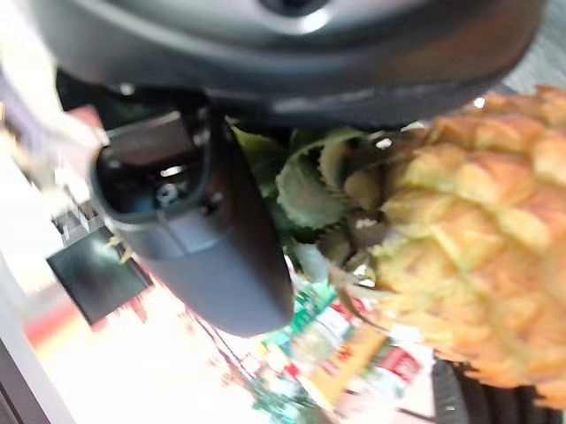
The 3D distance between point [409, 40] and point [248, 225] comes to 4.7 cm.
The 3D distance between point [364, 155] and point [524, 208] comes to 4.8 cm.
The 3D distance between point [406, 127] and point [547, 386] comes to 10.9 cm.
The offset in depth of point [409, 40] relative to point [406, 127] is -4.9 cm.
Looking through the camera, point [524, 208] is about 7.6 cm away.
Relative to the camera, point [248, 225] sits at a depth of 6.5 cm.
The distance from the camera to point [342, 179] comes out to 9.0 cm.
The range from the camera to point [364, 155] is 8.9 cm.
